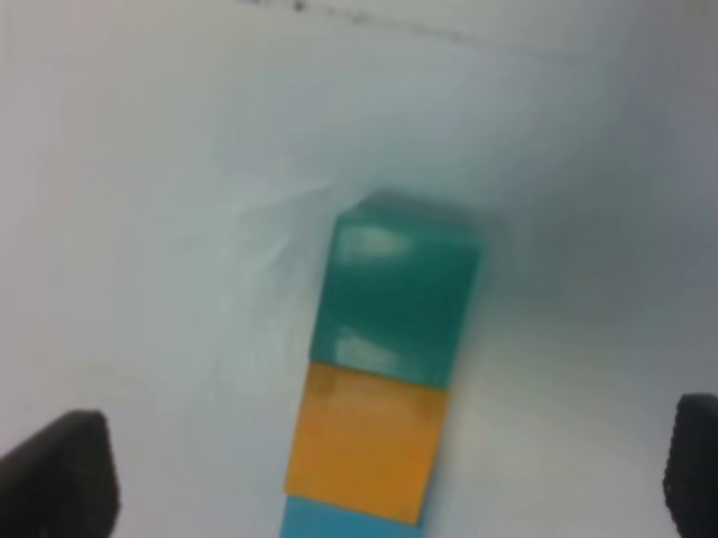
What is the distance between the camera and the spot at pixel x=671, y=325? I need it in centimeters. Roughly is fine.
21cm
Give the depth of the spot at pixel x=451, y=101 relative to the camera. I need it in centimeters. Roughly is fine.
20cm
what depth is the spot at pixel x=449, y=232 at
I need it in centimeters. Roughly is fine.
17cm
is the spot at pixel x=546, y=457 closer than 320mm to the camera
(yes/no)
Yes
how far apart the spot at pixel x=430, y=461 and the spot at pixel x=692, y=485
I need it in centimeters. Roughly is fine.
8cm
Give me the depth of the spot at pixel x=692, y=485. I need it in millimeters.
111mm
